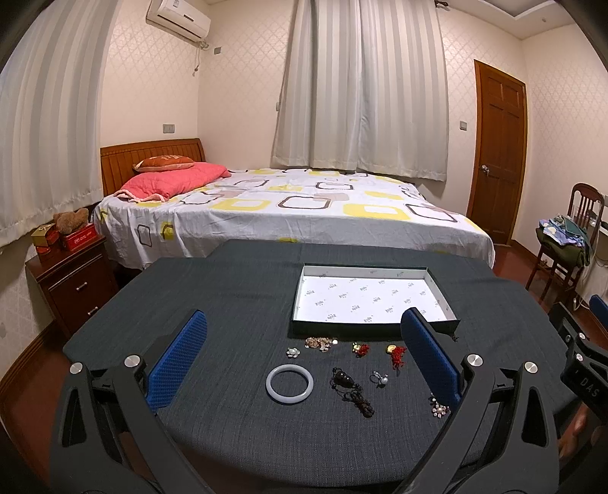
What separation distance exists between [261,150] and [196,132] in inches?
31.24

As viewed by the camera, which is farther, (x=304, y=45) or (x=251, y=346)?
(x=304, y=45)

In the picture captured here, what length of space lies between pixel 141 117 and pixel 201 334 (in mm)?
2040

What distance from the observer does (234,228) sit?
2.877 feet

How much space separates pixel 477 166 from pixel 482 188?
244mm

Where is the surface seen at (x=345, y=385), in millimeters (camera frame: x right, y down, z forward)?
(61, 208, 301)

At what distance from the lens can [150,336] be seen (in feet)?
1.180

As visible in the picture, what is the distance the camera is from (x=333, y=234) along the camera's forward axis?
2.697 ft

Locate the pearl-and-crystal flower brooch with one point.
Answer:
[439, 409]

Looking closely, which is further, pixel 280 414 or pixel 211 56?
pixel 211 56

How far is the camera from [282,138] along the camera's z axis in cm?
202.2

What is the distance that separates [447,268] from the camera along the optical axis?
0.642 m

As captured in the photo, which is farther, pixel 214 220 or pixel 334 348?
pixel 214 220

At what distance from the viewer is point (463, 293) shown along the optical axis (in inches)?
19.52

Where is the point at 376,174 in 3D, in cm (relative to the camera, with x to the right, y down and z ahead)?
(66.2, -65.6, 202.3)

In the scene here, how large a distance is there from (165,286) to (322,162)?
1820 millimetres

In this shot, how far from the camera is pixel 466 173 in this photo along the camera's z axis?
1897mm

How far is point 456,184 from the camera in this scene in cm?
196.4
